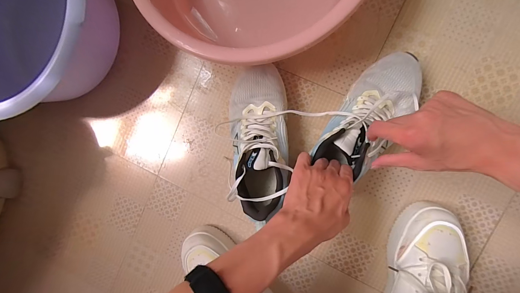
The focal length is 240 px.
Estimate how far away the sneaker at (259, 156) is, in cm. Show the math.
Edge pixels: (261, 65), (259, 228)
Physical size across the view ≈ 28.0 cm
Size in pixels = √((261 - 259)² + (228 - 65)²) = 163 px
Distance from the camera = focal length × physical size / size in pixels = 240 × 28.0 / 163 = 41.2 cm
